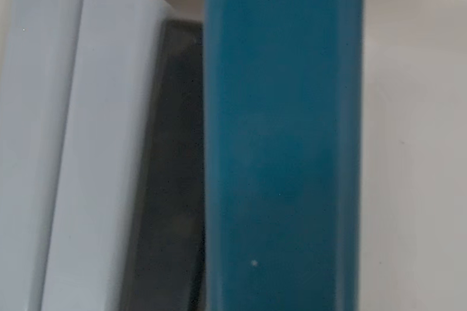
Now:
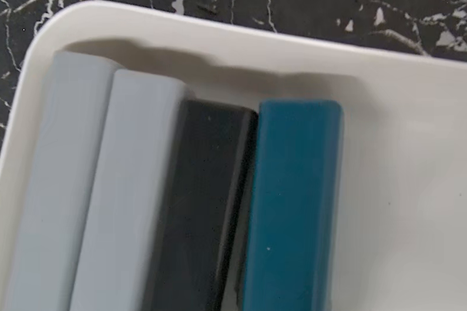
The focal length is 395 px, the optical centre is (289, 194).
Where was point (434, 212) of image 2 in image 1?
[453, 152]
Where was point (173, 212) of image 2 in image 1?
[157, 152]
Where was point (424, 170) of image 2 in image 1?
[442, 105]
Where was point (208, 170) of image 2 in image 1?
[196, 102]
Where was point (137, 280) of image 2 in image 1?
[120, 230]
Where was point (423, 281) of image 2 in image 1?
[439, 229]
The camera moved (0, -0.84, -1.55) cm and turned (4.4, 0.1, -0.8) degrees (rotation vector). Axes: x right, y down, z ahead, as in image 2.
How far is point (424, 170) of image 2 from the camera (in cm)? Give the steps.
Match in image 1: (442, 105)
Lens distortion: small, but non-square pixels can throw off triangulation
Estimated depth ≈ 14.8 cm
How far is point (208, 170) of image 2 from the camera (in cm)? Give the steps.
Match in image 1: (196, 102)
Lens distortion: small, but non-square pixels can throw off triangulation
Estimated depth ≈ 12.5 cm
